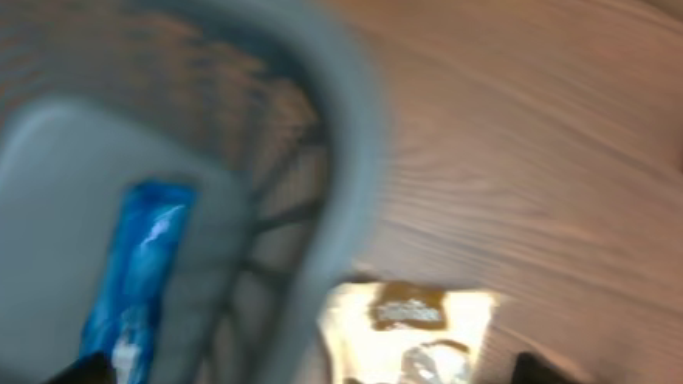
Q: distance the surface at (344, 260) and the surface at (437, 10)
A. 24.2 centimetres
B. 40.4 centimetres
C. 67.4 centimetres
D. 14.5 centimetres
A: B
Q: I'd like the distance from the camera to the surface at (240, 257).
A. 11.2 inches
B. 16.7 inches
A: B
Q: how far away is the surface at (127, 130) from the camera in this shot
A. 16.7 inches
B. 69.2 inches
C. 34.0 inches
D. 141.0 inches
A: A
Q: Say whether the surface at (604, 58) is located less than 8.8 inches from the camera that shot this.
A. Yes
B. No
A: B
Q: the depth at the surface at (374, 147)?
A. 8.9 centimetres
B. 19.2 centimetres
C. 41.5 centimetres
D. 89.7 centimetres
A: B
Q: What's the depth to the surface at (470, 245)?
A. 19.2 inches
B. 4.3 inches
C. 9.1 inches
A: A
